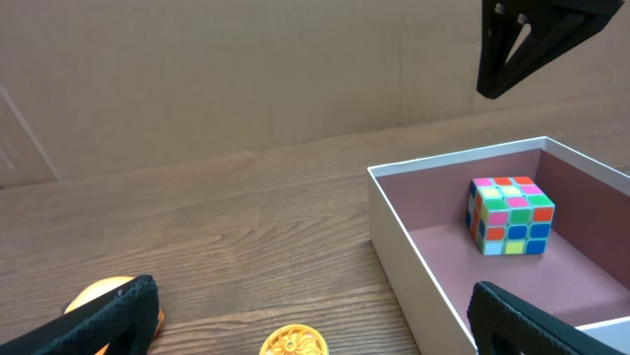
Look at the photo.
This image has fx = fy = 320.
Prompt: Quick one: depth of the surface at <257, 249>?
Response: 366 millimeters

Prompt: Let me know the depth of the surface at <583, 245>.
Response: 298 millimeters

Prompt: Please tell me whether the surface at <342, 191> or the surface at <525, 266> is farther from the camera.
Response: The surface at <342, 191>

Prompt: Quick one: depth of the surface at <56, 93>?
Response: 520 millimeters

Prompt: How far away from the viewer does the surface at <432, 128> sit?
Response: 594 millimeters

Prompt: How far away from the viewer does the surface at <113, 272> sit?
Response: 363 millimeters

